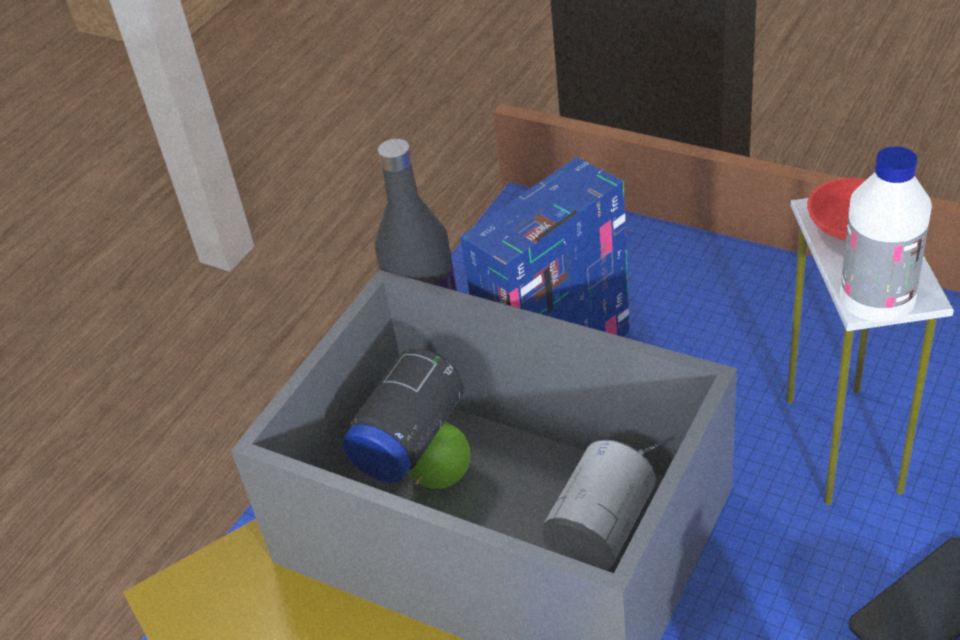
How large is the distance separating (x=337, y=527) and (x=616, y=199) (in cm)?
43.6

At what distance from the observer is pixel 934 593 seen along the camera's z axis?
3.757 feet

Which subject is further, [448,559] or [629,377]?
[629,377]

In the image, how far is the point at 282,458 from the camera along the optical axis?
113.0 cm

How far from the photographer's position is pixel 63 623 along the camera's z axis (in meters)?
2.265

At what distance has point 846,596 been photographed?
1162 millimetres

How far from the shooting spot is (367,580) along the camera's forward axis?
1187mm

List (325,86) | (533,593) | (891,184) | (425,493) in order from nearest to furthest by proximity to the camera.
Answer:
(891,184), (533,593), (425,493), (325,86)

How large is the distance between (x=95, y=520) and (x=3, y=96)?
5.444 ft

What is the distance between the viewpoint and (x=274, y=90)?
346.1cm

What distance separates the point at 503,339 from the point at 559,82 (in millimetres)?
1208

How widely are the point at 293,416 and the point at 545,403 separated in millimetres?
260

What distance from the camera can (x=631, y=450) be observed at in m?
1.217

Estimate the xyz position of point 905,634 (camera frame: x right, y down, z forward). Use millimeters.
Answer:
(373, 276, 1119)

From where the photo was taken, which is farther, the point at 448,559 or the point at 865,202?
the point at 448,559

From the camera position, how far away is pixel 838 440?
3.849 ft

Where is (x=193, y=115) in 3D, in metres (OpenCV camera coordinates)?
(-0.598, -0.427, 2.663)
